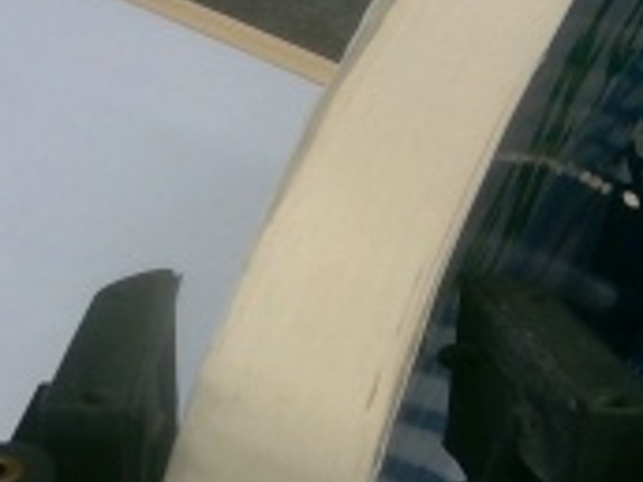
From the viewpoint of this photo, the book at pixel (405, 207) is 7.5 cm away.
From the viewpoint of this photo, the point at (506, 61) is 8.1 cm away.
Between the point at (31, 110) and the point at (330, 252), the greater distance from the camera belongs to the point at (31, 110).
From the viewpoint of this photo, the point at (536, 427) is 8.1 cm away.
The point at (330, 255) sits 7.7 cm from the camera.
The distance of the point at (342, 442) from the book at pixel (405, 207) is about 2.3 cm.
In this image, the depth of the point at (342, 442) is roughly 6.4 cm.
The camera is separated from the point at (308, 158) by 8.4 cm.
